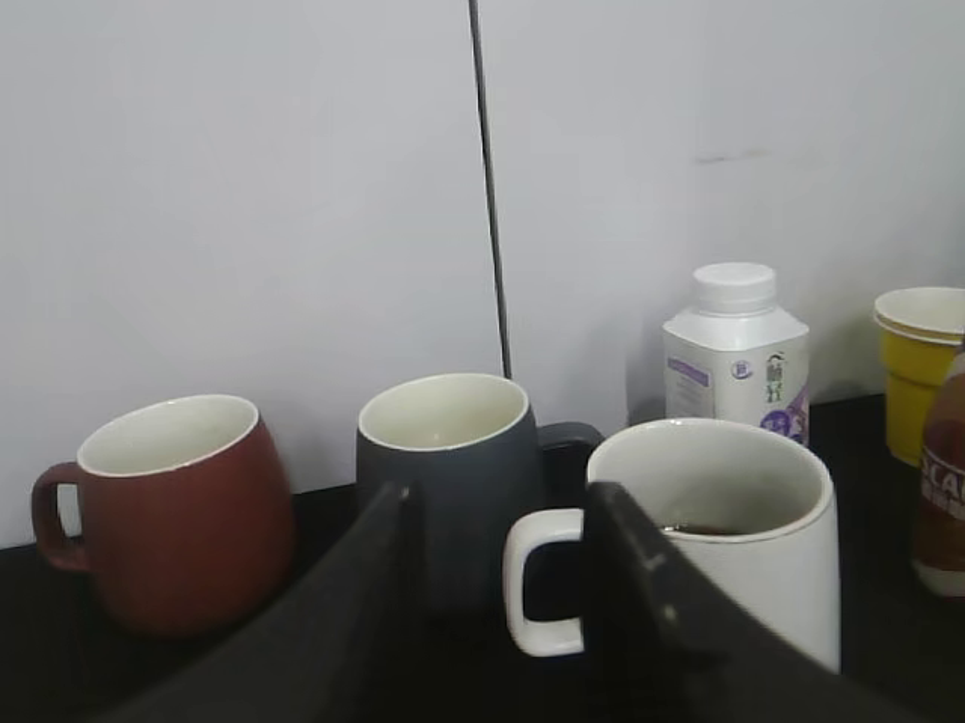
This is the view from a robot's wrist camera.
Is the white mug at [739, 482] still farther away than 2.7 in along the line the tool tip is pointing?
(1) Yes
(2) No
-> (1) Yes
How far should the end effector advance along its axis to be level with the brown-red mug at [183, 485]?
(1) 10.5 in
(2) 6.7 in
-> (2) 6.7 in
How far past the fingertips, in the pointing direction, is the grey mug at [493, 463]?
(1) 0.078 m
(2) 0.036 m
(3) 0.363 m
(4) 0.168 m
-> (4) 0.168 m
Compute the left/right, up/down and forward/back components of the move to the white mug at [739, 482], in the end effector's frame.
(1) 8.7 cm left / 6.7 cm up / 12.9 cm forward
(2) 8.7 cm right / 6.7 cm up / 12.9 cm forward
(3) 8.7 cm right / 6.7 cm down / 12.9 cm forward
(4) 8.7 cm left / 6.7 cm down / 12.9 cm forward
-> (3) 8.7 cm right / 6.7 cm down / 12.9 cm forward
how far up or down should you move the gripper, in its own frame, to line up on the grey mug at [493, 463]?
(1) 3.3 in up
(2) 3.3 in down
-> (2) 3.3 in down
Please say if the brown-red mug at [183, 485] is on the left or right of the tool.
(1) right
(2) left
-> (2) left
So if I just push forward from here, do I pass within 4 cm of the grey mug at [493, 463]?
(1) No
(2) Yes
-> (1) No
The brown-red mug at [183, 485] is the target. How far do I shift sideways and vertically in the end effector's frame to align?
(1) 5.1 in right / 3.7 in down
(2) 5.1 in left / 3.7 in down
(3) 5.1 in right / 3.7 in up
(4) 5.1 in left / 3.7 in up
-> (2) 5.1 in left / 3.7 in down
